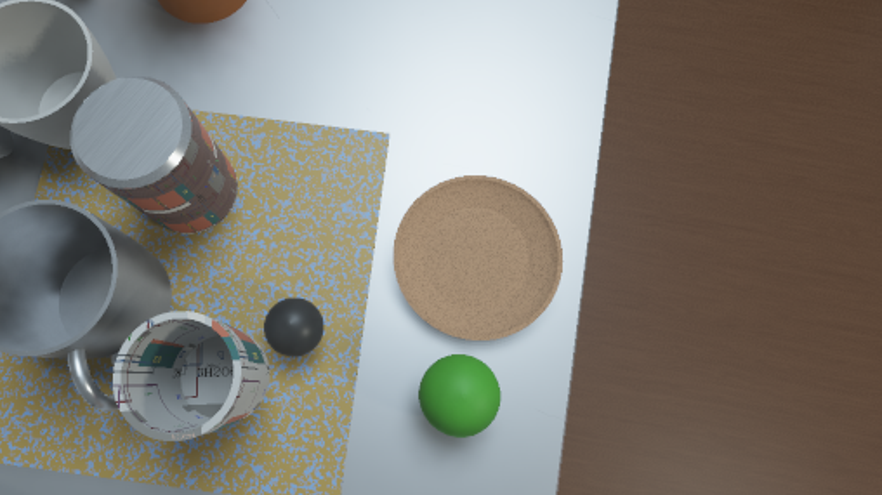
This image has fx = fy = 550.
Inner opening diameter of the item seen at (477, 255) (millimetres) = 123 millimeters
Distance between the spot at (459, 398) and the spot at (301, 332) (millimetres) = 115 millimeters
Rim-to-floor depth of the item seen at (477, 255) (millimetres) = 9 millimeters
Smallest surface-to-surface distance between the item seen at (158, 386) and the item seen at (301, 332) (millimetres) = 8 millimeters
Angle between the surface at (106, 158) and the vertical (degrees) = 90 degrees
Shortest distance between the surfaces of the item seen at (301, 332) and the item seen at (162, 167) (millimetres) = 84 millimeters
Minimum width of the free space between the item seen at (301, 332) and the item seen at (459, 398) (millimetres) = 78 millimeters
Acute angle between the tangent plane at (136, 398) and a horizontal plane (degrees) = 89 degrees
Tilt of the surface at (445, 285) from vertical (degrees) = 89 degrees
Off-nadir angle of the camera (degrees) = 15 degrees
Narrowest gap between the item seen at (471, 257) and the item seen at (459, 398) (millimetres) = 16 millimeters
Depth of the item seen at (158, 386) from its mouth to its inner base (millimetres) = 87 millimeters
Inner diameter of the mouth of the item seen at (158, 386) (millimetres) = 67 millimeters
